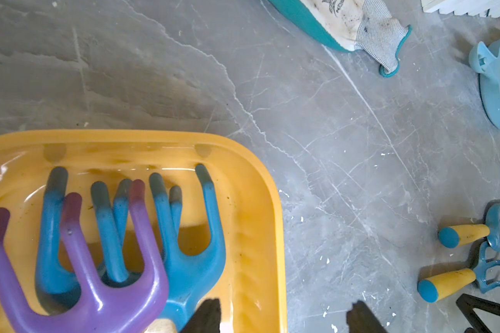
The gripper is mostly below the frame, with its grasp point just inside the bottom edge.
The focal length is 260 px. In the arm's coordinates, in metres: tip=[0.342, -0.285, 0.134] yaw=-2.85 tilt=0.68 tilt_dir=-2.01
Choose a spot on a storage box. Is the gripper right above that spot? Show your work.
Storage box: pixel (276, 224)
Going straight down, the gripper lands at: (211, 247)
Gap right in the picture ≈ 0.032 m
Gap up in the picture ≈ 0.019 m
Picture right, in the arm's axes = (cos(yaw), sin(yaw)) = (cos(-2.85), sin(-2.85)) = (-0.958, -0.287)
Picture up, in the arm's axes = (-sin(yaw), cos(yaw)) = (0.287, -0.958)
Move = gap right × picture right + gap up × picture up = 0.032 × (-0.958, -0.287) + 0.019 × (0.287, -0.958) = (-0.025, -0.027) m
New position = tip + move = (0.342, -0.285) + (-0.025, -0.027) = (0.317, -0.312) m
Distance to move = √((-0.025)² + (-0.027)²) = 0.037 m
Lined up (within 0.02 m)? 0.037 ≥ 0.02, so no
